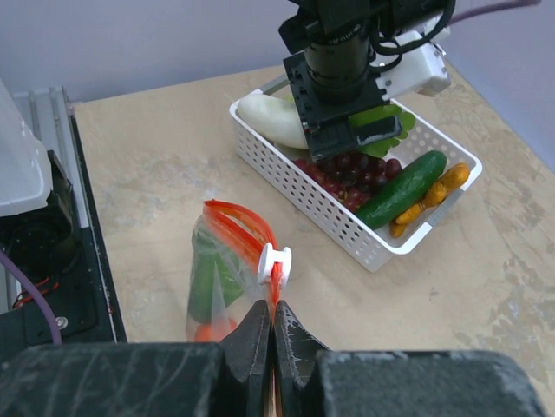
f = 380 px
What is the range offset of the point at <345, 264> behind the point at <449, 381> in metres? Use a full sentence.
Along the optical axis, the point at <345, 264> is offset behind the point at <449, 381> by 0.464 meters.
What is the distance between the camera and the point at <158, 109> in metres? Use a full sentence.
From the viewpoint of this photo, the point at <158, 109> is 0.605 meters away.
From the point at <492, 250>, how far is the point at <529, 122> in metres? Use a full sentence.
Between the point at <492, 250> and the point at <529, 122>, the distance is 0.291 meters.
